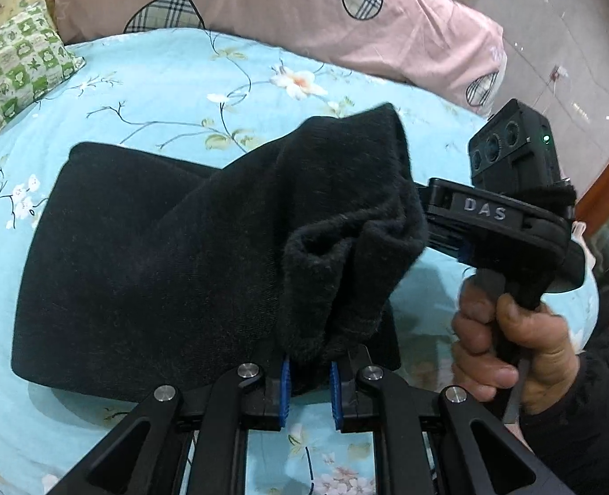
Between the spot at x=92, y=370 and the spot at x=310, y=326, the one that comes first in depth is the spot at x=310, y=326.
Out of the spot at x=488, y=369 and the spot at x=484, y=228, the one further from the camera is the spot at x=488, y=369.
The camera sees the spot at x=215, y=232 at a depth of 129 mm.
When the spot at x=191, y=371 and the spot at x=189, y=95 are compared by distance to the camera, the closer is the spot at x=191, y=371.
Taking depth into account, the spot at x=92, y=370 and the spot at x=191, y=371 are 64 mm apart.
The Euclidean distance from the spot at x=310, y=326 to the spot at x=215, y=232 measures 72 mm.
